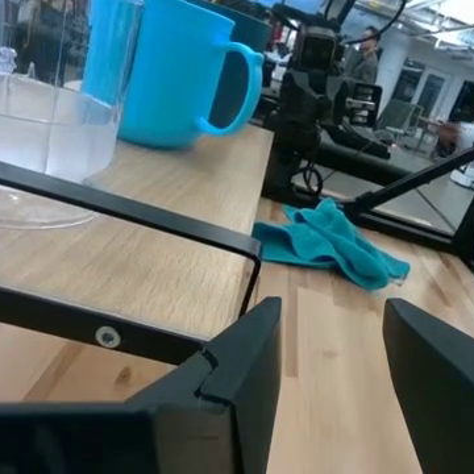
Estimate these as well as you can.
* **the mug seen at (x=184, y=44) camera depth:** 268 millimetres
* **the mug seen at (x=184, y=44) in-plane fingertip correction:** left 81 millimetres and up 82 millimetres
